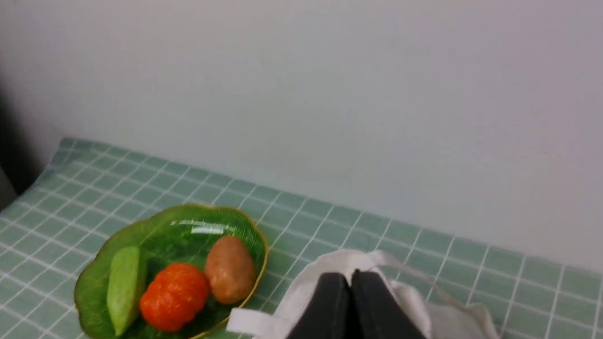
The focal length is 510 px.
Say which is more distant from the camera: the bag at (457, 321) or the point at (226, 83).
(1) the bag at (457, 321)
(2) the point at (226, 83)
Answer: 2
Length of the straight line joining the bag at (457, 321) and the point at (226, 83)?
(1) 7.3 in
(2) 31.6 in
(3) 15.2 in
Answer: 3
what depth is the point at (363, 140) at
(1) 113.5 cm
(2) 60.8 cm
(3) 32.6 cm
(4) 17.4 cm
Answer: 2
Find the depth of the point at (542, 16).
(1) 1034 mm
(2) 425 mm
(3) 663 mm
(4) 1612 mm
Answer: 2
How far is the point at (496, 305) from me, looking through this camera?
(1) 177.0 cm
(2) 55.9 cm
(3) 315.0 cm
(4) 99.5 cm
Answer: 2
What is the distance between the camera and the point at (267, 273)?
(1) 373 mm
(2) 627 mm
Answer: 2
